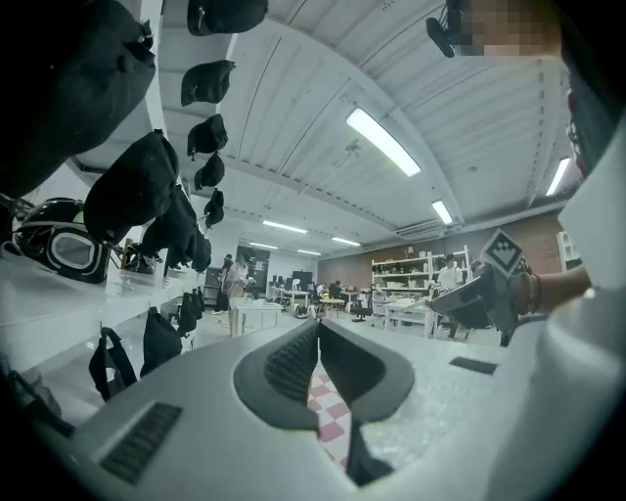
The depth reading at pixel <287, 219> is 4.2 meters.
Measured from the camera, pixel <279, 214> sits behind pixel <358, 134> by 2.4 meters.
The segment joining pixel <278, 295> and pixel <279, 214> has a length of 2.7 meters.
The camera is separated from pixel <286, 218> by 4.1 meters.
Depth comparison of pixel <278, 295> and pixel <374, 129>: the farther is pixel <278, 295>.
